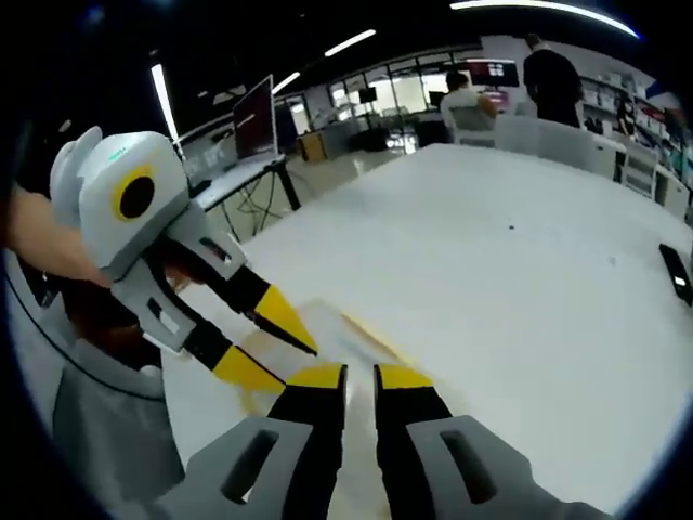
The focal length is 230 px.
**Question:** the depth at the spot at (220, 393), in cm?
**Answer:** approximately 21.2 centimetres

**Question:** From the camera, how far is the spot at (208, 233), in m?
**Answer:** approximately 0.127 metres

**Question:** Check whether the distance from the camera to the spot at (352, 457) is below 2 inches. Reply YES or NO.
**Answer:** NO

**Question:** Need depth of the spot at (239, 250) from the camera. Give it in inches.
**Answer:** approximately 5.3 inches

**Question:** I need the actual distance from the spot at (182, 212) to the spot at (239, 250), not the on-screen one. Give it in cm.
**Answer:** approximately 5.2 centimetres

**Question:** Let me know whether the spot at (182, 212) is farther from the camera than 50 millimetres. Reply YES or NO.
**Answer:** YES

